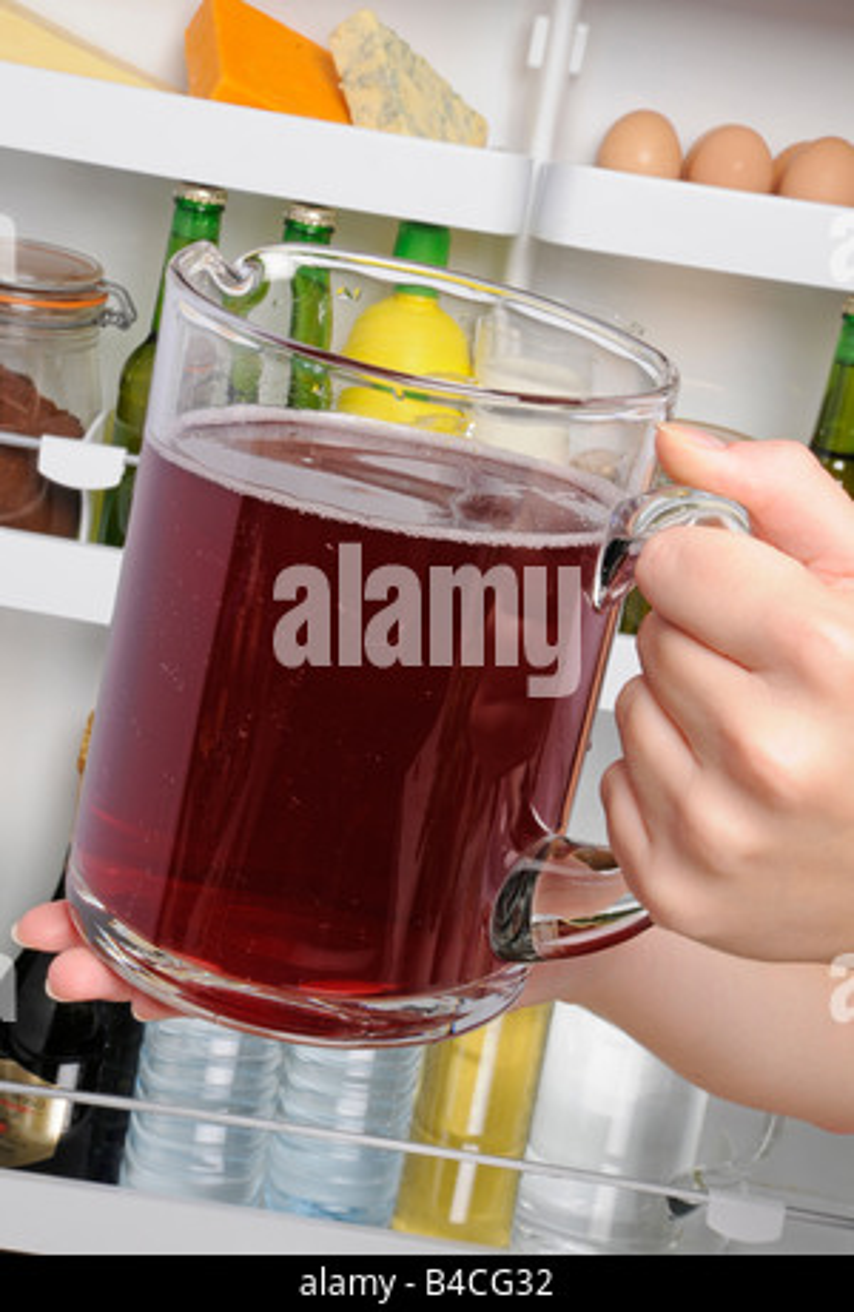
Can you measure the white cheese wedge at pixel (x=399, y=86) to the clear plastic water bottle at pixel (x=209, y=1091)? around 0.49 m
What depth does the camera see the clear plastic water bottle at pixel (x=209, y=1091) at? around 1.28 m
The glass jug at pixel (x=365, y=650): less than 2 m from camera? yes
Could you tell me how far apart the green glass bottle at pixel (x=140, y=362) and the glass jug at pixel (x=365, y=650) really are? around 0.58 m
